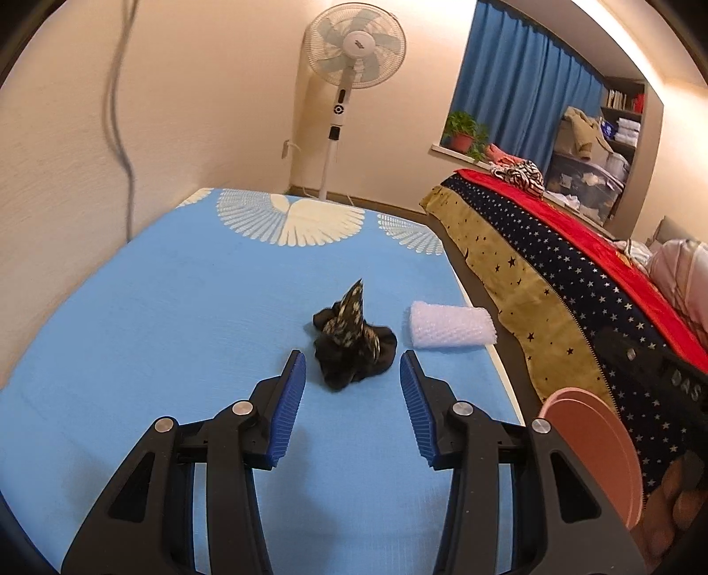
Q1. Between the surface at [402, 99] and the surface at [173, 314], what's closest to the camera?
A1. surface at [173, 314]

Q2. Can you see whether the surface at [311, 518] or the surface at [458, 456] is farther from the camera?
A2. surface at [311, 518]

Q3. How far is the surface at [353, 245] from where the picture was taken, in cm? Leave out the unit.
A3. 39.8

